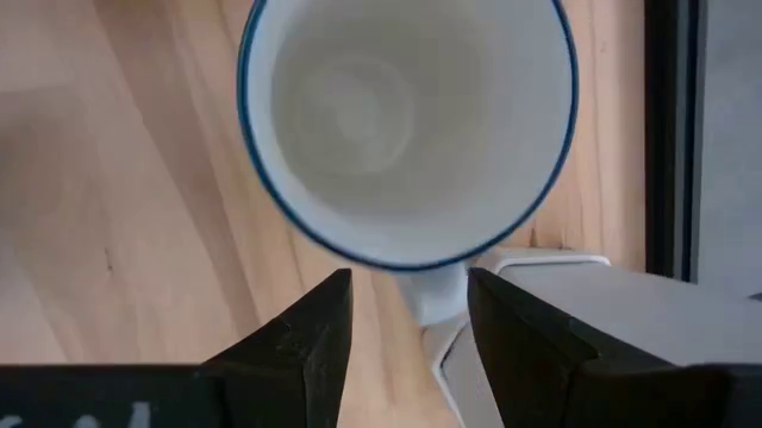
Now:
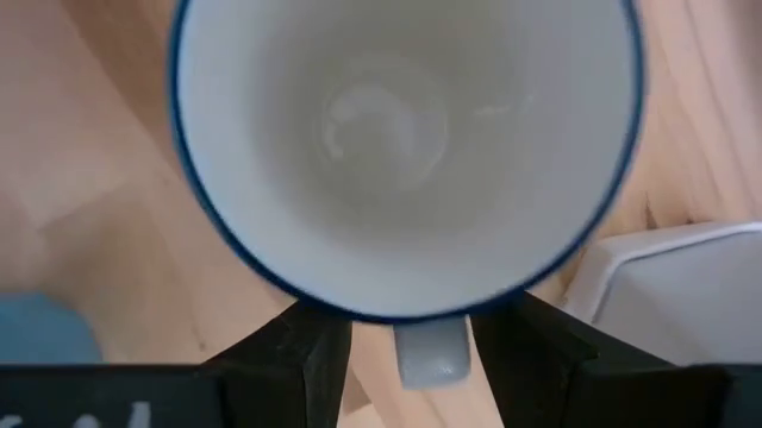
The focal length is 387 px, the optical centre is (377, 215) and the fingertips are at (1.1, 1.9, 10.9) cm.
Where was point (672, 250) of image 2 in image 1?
[544, 263]
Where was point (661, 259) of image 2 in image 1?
[534, 269]
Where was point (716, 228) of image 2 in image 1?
[577, 254]
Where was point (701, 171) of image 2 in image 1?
[576, 209]
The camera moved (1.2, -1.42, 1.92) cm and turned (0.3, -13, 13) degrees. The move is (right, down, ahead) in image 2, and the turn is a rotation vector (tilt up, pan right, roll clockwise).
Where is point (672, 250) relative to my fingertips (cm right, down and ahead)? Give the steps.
Same point in image 1: (544, 263)
Lens distortion: small
Corrected for the turn = (544, 263) rotated by (-0.3, 13, -13) degrees = (669, 217)
Disparity in y = 217 - 250 = -33 px
Pixels from centre = 217 - 215 = 2 px
Depth = (focal length * move down - pixels from centre * move ahead) / disparity = (387 * (-1.42) - 2 * 1.92) / (-33) = (-549.54 - 3.84) / (-33) = -553.38 / (-33) = 16.8 cm
Right of the camera ≈ 13.0 cm
Down from the camera ≈ 1.5 cm
From the fingertips = (right, down, depth) - fingertips = (13.0, 1.5, 16.8) - (1.1, 1.9, 10.9) = (11.9, -0.4, 5.9) cm
Between the fingers? no
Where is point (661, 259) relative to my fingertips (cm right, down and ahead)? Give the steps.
Same point in image 1: (534, 269)
Lens distortion: small
Corrected for the turn = (534, 269) rotated by (-0.3, 13, -13) degrees = (658, 226)
Disparity in y = 226 - 259 = -33 px
Pixels from centre = 226 - 215 = 11 px
Depth = (focal length * move down - pixels from centre * move ahead) / disparity = (387 * (-1.42) - 11 * 1.92) / (-33) = (-549.54 - 21.12) / (-33) = -570.66 / (-33) = 17.3 cm
Right of the camera ≈ 12.9 cm
Down from the camera ≈ 2.0 cm
From the fingertips = (right, down, depth) - fingertips = (12.9, 2.0, 17.3) - (1.1, 1.9, 10.9) = (11.8, 0.1, 6.4) cm
Between the fingers? no
